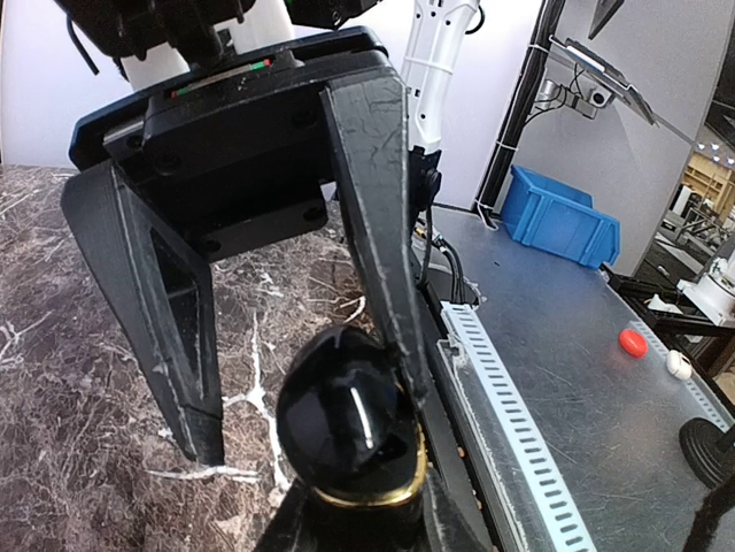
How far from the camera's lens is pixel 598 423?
325 mm

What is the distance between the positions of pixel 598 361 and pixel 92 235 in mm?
509

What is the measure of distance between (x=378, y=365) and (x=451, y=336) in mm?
326

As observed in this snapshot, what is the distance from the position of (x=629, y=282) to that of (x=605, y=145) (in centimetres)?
51.6

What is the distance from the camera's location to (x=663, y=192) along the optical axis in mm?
1041

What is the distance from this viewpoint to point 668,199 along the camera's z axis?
1061 millimetres

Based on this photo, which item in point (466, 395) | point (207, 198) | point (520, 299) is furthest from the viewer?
point (520, 299)

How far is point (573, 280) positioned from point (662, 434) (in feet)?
1.107

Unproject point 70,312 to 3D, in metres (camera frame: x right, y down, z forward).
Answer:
(-0.256, 0.031, 0.286)

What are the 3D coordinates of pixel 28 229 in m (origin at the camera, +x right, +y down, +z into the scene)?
(-0.404, -0.059, 0.362)

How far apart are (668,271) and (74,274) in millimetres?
4963

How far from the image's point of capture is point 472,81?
2.071ft

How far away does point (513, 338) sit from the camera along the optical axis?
419 millimetres

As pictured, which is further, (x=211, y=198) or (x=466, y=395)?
(x=466, y=395)

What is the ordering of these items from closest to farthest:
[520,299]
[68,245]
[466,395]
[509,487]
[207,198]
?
1. [207,198]
2. [509,487]
3. [466,395]
4. [68,245]
5. [520,299]

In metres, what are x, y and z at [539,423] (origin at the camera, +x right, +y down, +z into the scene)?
(0.163, 0.131, 0.313)

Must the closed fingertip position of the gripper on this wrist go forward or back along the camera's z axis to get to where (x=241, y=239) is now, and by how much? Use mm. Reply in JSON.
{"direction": "forward", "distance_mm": 46}

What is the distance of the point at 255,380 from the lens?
0.291m

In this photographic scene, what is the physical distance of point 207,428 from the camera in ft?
0.293

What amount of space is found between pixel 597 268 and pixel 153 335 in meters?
0.821

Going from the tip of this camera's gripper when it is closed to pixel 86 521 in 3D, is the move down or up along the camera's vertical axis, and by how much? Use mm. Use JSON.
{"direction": "down", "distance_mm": 85}

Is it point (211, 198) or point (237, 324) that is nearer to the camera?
point (211, 198)

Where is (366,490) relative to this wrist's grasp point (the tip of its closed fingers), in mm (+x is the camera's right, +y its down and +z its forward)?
(-1, -19, -34)

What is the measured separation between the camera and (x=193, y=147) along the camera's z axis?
0.096 metres

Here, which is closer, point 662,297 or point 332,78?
point 332,78

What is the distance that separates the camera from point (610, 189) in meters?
1.003

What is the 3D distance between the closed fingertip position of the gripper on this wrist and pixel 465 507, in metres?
0.189
